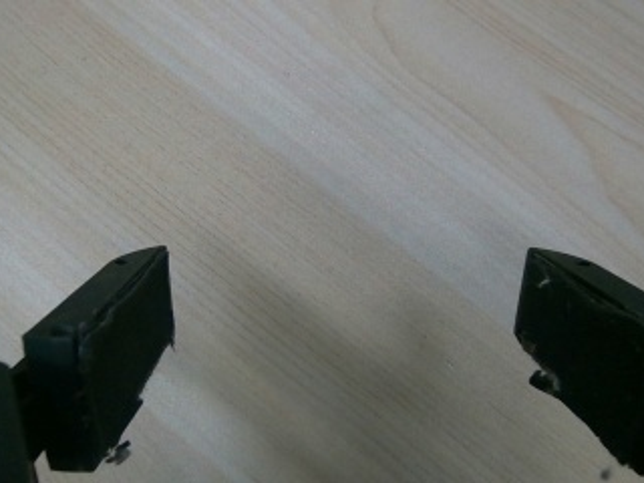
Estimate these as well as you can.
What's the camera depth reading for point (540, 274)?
I'd estimate 86 millimetres.
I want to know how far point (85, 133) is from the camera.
136 millimetres.
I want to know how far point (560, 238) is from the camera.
137 millimetres, roughly.
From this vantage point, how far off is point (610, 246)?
The depth is 137 millimetres.
